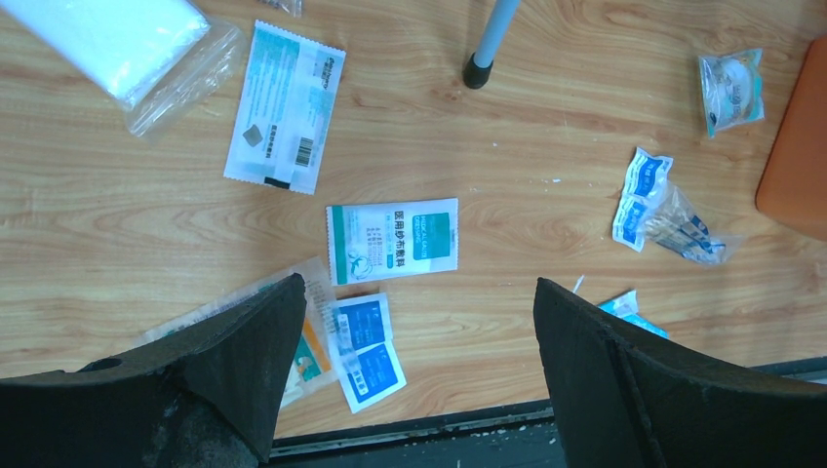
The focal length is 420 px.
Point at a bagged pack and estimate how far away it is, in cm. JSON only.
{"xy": [730, 77], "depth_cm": 40.7}
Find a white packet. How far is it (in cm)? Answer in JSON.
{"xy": [391, 239], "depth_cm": 32.4}
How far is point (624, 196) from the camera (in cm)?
40.1
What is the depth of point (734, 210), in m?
0.463
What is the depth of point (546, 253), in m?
0.381
